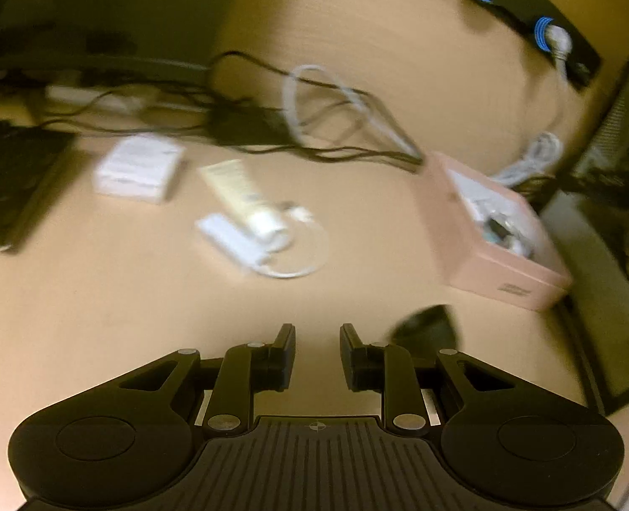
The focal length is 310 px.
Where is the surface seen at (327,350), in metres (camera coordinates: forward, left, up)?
(0.212, -0.009, -0.067)

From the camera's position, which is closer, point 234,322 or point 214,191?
point 234,322

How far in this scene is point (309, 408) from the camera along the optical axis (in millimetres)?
178

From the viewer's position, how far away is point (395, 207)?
1.267ft

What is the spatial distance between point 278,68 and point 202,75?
0.164 meters

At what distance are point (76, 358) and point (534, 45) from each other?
63.5cm

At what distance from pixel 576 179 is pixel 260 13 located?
53.5 centimetres

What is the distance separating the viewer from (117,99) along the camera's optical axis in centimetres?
31.0

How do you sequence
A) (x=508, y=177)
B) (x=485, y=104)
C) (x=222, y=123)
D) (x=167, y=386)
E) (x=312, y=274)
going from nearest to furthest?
(x=167, y=386) → (x=312, y=274) → (x=222, y=123) → (x=485, y=104) → (x=508, y=177)

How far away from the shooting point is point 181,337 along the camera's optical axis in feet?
0.592

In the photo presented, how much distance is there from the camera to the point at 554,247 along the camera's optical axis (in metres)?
0.360

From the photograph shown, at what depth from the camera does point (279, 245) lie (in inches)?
10.33

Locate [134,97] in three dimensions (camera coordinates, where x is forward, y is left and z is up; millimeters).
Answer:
(320, 234, 206)

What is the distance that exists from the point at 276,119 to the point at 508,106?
14.40 inches

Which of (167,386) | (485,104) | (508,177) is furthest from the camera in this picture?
(508,177)

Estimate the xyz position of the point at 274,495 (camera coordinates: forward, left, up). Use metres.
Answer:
(0.041, 0.007, -0.040)

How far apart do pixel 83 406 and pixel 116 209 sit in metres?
0.221

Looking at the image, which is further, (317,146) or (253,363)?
(317,146)

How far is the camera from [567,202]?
37.8cm

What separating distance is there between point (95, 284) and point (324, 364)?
170mm

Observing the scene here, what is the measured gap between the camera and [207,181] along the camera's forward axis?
0.957 ft

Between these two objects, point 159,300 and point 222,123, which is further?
point 222,123

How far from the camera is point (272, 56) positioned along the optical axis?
354 millimetres
